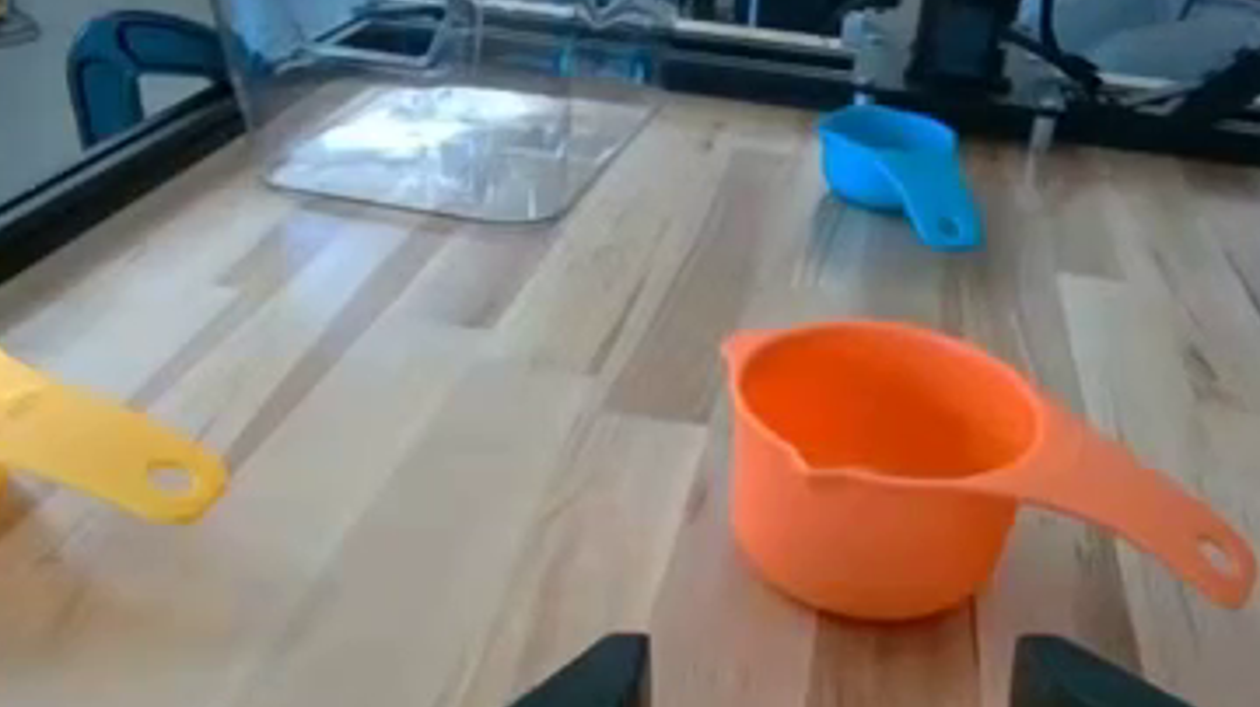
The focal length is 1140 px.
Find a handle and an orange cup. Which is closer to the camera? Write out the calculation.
Handle: pixel (1079, 477), depth: about 28.4 cm
Orange cup: pixel (901, 435), depth: about 34.3 cm
Depths: 28.4 < 34.3
Closer to the camera: handle
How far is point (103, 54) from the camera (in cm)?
57.4
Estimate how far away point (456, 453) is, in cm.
36.2
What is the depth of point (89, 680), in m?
0.270
